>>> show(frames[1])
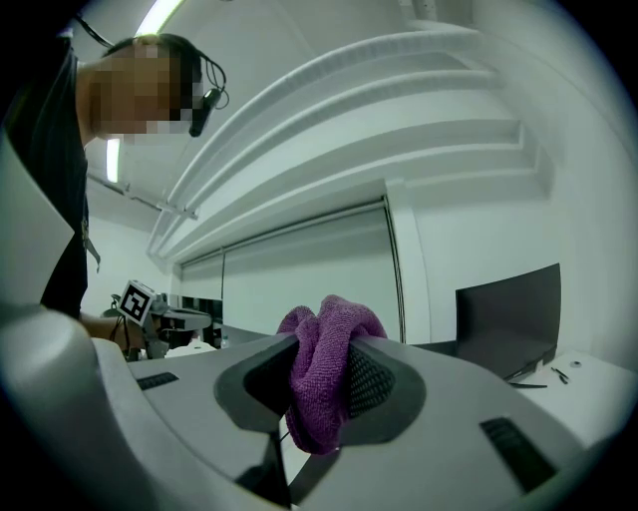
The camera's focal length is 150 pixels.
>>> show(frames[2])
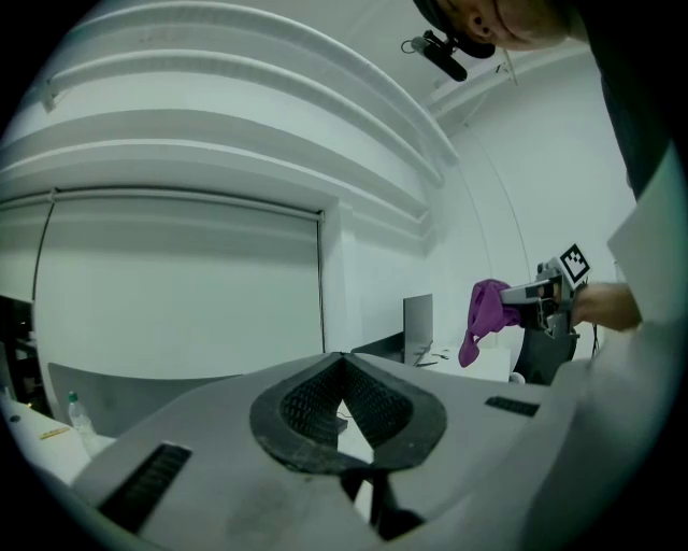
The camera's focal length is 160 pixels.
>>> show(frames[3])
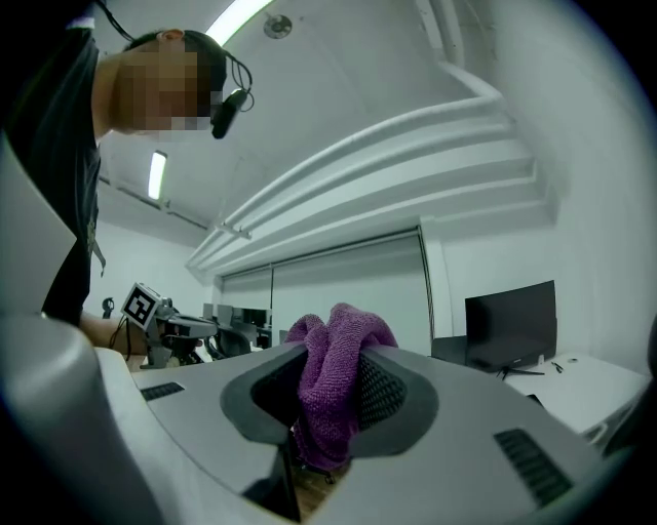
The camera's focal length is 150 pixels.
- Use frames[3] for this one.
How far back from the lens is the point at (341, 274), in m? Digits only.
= 1.42
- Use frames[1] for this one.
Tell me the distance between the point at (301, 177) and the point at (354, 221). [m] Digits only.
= 0.47
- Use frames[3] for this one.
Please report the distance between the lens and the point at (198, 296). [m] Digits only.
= 2.78
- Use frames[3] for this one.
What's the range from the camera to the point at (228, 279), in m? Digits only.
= 2.64
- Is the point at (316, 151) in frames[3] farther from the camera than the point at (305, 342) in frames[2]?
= yep
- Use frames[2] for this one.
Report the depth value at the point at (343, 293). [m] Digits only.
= 0.80
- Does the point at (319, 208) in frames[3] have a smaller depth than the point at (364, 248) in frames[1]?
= nope
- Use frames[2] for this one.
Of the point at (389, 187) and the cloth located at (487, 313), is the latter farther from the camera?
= nope
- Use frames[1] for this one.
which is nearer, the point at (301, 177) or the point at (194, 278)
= point at (301, 177)
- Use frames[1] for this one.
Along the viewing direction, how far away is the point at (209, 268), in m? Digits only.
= 1.70
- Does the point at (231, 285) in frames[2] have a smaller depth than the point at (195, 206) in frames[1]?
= yep
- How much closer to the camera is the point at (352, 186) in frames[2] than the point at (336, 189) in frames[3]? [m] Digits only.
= 0.30
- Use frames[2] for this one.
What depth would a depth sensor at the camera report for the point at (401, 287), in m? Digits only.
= 1.11
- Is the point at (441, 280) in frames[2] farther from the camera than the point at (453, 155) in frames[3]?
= yep
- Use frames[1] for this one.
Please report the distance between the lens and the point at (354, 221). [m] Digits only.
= 0.97
